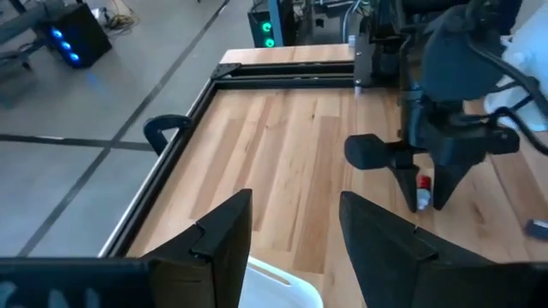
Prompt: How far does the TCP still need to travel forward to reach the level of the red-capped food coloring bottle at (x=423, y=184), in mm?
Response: Close to 244 mm.

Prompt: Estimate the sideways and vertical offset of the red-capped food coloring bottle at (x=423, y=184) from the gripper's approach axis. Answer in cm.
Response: It's 19 cm to the right and 11 cm down in the gripper's frame.

